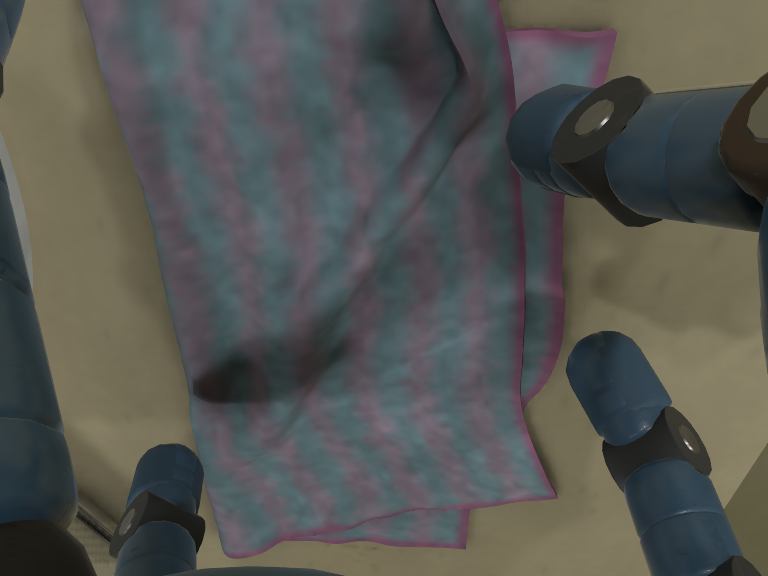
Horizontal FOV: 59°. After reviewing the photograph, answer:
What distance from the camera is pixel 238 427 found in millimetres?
261

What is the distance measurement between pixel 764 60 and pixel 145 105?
16.0 centimetres

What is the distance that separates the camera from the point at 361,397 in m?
0.255

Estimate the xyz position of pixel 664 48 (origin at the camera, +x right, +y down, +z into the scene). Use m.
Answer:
(0.071, -0.060, 0.172)

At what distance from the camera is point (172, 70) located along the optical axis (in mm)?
176

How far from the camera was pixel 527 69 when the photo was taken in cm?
17.5

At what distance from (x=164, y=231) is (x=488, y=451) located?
148mm

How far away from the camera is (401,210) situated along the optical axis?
19.4 cm

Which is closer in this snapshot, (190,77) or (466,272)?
(190,77)

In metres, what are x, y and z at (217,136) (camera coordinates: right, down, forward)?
(-0.046, -0.042, 0.188)

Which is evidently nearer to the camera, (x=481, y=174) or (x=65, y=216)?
(x=481, y=174)

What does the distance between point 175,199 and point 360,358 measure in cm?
8.5

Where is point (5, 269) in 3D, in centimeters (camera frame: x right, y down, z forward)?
(-3.8, -0.2, 6.8)

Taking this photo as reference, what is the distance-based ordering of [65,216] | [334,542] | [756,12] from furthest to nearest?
1. [334,542]
2. [65,216]
3. [756,12]

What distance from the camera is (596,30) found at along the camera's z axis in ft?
0.560

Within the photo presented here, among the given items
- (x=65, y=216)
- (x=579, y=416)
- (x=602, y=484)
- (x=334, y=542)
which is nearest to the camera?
(x=65, y=216)

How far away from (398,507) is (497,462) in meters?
0.050

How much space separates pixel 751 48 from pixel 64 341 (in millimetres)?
237

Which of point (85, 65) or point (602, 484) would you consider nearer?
point (85, 65)

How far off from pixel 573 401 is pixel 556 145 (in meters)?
0.149

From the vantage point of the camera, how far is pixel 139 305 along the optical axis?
0.238 meters

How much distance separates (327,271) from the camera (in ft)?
0.694

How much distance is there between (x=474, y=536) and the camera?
0.314 m
